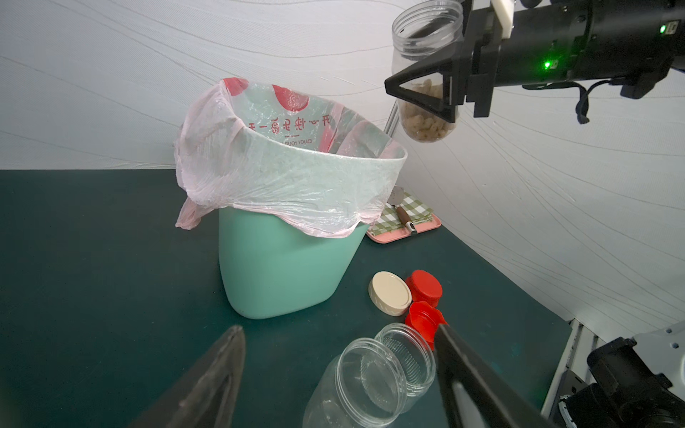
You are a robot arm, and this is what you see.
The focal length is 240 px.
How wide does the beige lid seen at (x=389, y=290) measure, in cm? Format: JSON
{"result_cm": 7.7}
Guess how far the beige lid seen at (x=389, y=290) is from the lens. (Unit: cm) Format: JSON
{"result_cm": 44.3}
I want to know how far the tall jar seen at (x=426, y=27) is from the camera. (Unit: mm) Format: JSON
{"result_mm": 200}
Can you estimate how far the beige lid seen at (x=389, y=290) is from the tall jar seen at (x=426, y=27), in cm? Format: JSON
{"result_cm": 37.5}
